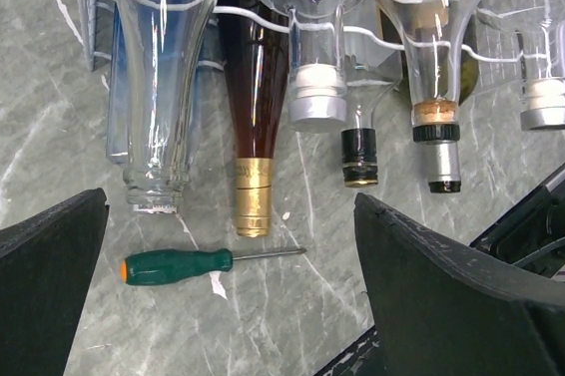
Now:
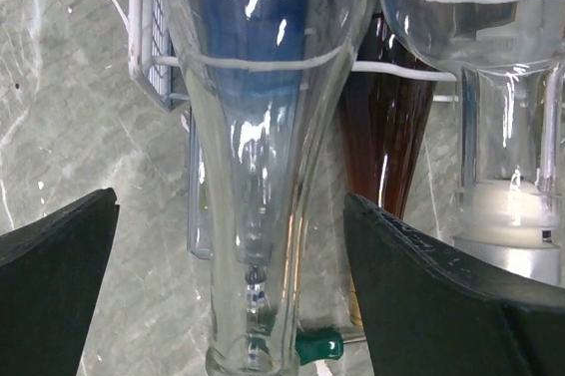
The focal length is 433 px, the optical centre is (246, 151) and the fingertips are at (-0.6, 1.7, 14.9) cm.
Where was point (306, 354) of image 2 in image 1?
[202, 265]
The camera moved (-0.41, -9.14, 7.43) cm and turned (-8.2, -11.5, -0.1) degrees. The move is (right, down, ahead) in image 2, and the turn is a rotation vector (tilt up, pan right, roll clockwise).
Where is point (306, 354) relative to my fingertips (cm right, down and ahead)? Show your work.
In image 1: (202, 265)
Lens distortion: small
With the camera's turn undone = (202, 265) rotated by (8.2, 11.5, 0.1) degrees = (289, 201)
Parallax in y = 201 - 354 = -153 px
Pixels from centre = 201 - 151 = 50 px
Depth = (focal length * move down - pixels from centre * move ahead) / parallax = (433 * (-9.14) - 50 * 7.43) / (-153) = (-3957.62 - 371.5) / (-153) = -4329.12 / (-153) = 28.3 cm
Right of the camera: about 4.0 cm
Down from the camera: about 13.4 cm
Offset = (right, down, depth) - fingertips = (4.0, 13.4, 28.3) - (-0.6, 1.7, 14.9) = (4.6, 11.7, 13.4) cm
Would the fingertips close on that exact spot? no
